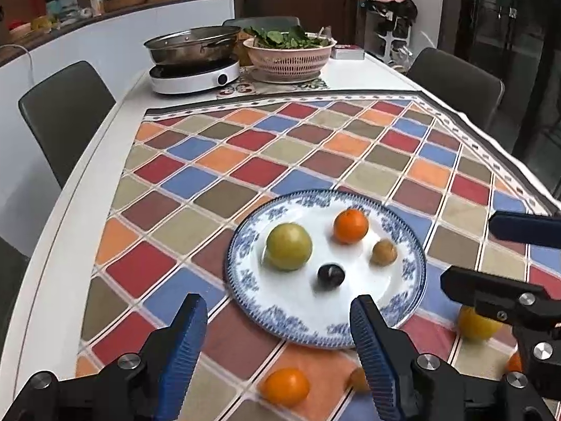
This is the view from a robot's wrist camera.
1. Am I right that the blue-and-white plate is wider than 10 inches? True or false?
false
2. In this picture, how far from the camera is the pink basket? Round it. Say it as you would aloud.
twenty-eight inches
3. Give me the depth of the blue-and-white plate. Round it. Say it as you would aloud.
twelve inches
